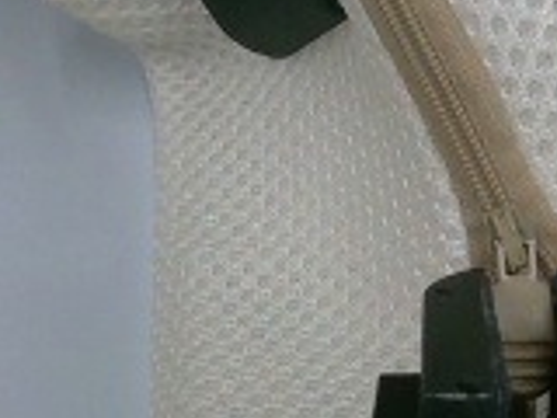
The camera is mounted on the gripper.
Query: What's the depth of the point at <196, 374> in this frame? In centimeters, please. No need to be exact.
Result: Close to 15cm.
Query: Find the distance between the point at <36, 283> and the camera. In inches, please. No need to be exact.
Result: Roughly 7in.
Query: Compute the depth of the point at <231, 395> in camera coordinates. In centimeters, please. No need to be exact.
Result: Its depth is about 14cm.
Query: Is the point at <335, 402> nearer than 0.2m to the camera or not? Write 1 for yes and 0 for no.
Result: 1
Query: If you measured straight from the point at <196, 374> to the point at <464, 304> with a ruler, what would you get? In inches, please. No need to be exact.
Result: About 3in apart.
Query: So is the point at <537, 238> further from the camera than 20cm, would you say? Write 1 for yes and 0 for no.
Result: 0
